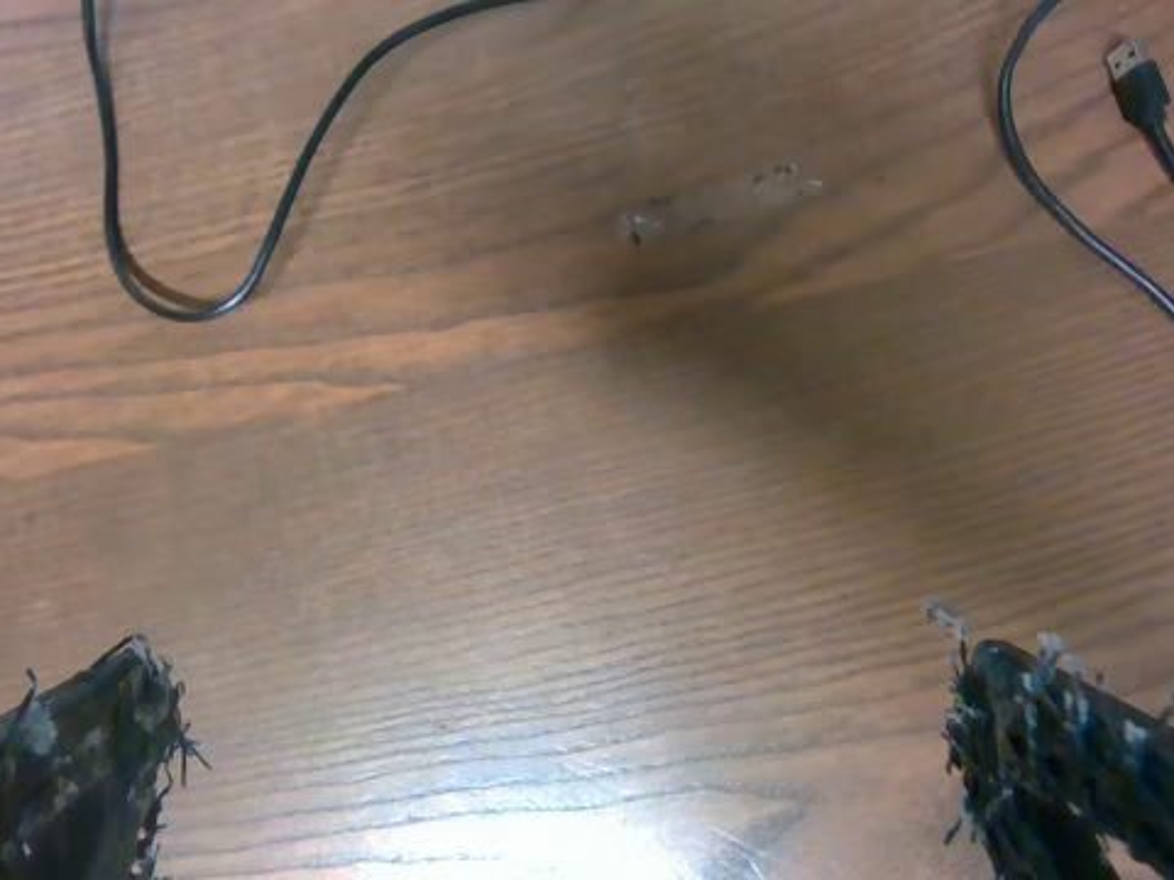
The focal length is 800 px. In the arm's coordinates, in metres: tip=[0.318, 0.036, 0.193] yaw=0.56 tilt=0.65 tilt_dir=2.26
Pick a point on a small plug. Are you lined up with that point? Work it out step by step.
Small plug: at (1143, 96)
Spot straight below the gripper: (596, 649)
Gap right in the picture ≈ 0.209 m
Gap up in the picture ≈ 0.205 m
Picture right, in the arm's axes = (cos(yaw), sin(yaw)) = (cos(0.56), sin(0.56)) = (0.847, 0.531)
Picture up, in the arm's axes = (-sin(yaw), cos(yaw)) = (-0.531, 0.847)
Move = gap right × picture right + gap up × picture up = 0.209 × (0.847, 0.531) + 0.205 × (-0.531, 0.847) = (0.068, 0.285) m
New position = tip + move = (0.318, 0.036) + (0.068, 0.285) = (0.386, 0.321) m
Distance to move = √(0.068² + 0.285²) = 0.293 m
Lined up (within 0.02 m)? 0.293 ≥ 0.02, so no
